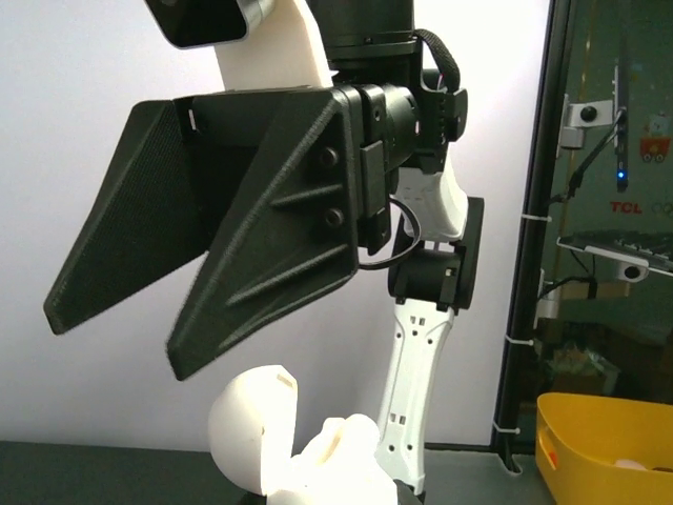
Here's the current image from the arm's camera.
How far would I have to move to get from the surface at (300,210) to the surface at (534,55) in a straight line?
A) 321 centimeters
B) 33 centimeters
C) 70 centimeters
D) 150 centimeters
C
does the surface at (534,55) exceed 200 centimeters in distance from the camera
A) Yes
B) No
B
quick q: the surface at (355,306) under 40 centimeters from the cam?
A) No
B) Yes
A
Range to the surface at (491,214)?
A) 39 centimeters
B) 75 centimeters
C) 142 centimeters
D) 271 centimeters
B
What's the distance from my viewpoint to the surface at (606,213)?
A) 134 centimeters
B) 258 centimeters
B
Which is nearer to us in this shot, the surface at (635,160) or the surface at (188,53)?
A) the surface at (188,53)
B) the surface at (635,160)
A
Would the surface at (300,210) be more than 30 centimeters from the camera in this shot?
A) No
B) Yes
A
